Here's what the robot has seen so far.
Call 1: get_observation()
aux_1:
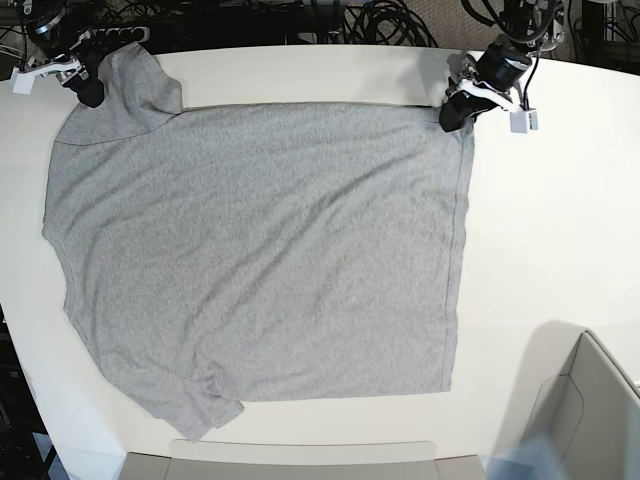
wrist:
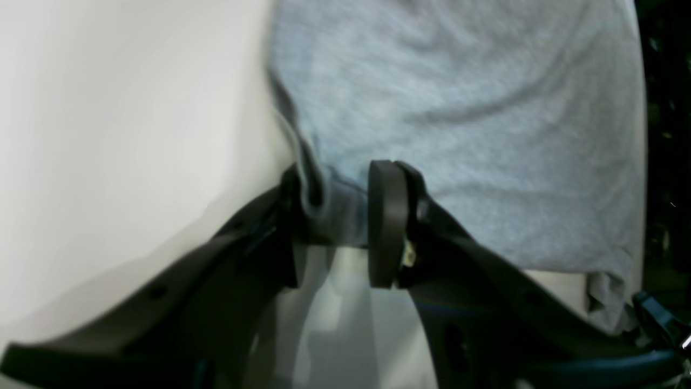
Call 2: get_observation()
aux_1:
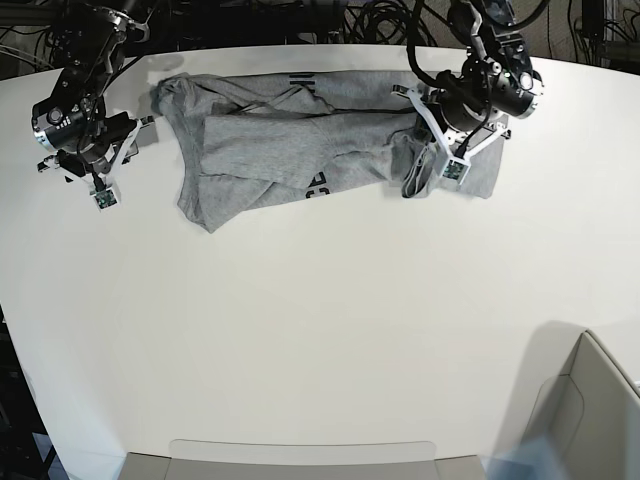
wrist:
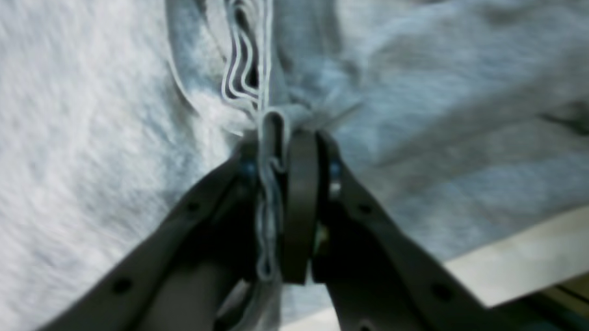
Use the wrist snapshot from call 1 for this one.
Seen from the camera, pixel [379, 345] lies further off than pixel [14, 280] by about 76 millimetres.
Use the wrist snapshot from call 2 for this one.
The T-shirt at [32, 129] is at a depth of 156 millimetres.
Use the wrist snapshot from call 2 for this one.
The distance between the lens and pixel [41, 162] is 154 millimetres.
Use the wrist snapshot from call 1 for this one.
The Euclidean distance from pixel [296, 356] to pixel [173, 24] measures 140 millimetres.
